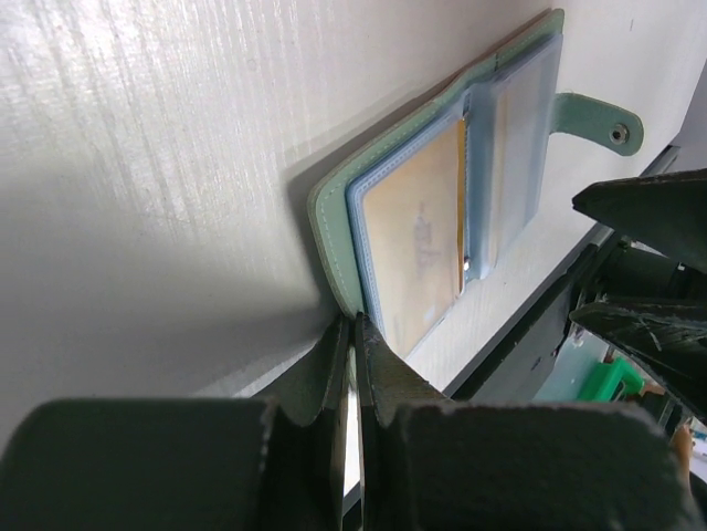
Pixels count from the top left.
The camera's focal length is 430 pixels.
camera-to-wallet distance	5.9 inches
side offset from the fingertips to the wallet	0.9 inches right
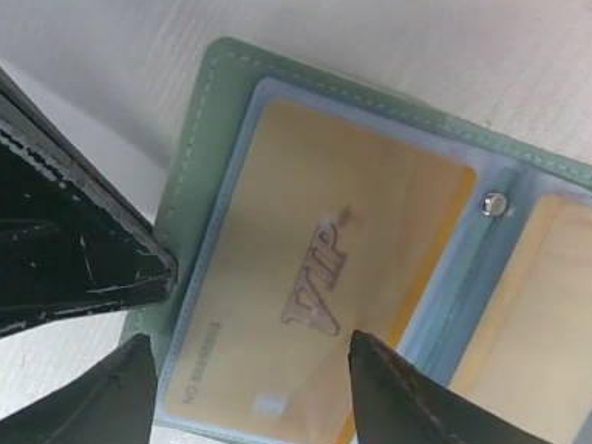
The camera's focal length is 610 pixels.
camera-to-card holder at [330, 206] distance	6.4 inches
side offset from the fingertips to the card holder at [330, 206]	0.9 inches right
